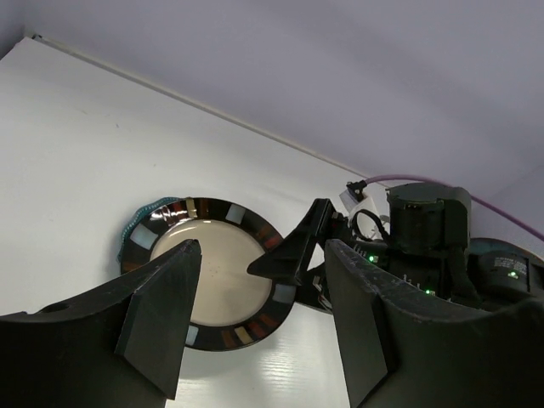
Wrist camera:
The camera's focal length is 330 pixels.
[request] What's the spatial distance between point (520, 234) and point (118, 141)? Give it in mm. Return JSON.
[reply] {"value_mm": 973}
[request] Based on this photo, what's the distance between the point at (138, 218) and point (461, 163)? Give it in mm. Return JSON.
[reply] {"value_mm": 812}
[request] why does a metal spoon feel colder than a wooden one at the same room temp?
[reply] Metal conducts heat away from your hand faster than wood does.
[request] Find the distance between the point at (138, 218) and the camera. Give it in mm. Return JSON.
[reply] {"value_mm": 415}
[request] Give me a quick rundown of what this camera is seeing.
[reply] A round dish with a dark patterned rim sits on a white surface, with something teal poking out behind it. Two black gripper fingers frame the bottom of the view. Another black robot arm with green lights and a purple cable reaches in from the right.
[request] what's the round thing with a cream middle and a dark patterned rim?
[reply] a plate or shallow dish
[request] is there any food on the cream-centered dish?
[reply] No, it's empty.
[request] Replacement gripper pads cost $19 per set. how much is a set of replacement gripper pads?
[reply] A set of replacement gripper pads costs $19.
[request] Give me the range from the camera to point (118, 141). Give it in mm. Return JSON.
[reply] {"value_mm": 518}
